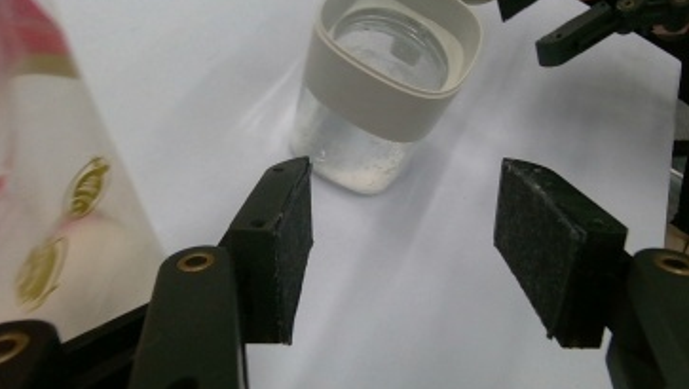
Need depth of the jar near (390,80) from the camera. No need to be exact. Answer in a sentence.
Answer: The camera sees the jar near (390,80) at a depth of 17 centimeters.
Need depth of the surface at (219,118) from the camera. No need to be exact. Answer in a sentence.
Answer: The camera sees the surface at (219,118) at a depth of 26 centimeters.
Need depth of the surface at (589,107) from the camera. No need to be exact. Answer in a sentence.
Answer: The camera sees the surface at (589,107) at a depth of 34 centimeters.
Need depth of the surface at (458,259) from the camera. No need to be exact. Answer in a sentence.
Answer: The camera sees the surface at (458,259) at a depth of 26 centimeters.
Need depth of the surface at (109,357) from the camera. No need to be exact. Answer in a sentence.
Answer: The camera sees the surface at (109,357) at a depth of 7 centimeters.
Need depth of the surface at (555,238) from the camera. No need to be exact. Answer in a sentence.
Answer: The camera sees the surface at (555,238) at a depth of 8 centimeters.
